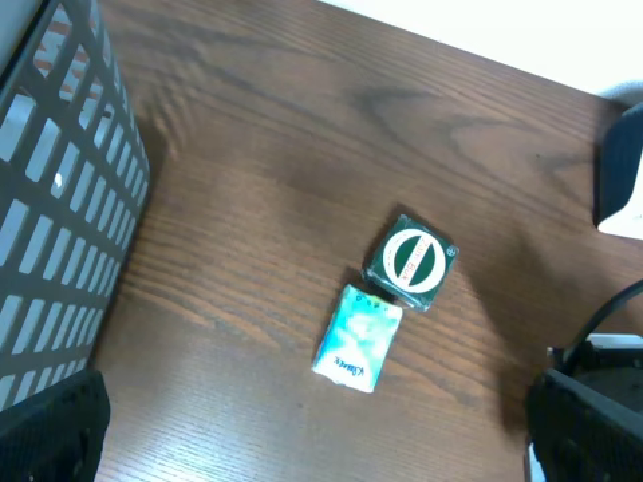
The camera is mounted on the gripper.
<question>If I push the basket at pixel [18, 165] from its right side, will it move toward the centre or away from the centre of the photo?</question>
<answer>away from the centre</answer>
<question>Which side, left or right, should the arm veer to avoid clipping the basket at pixel [18, 165]?</question>
<answer>right</answer>
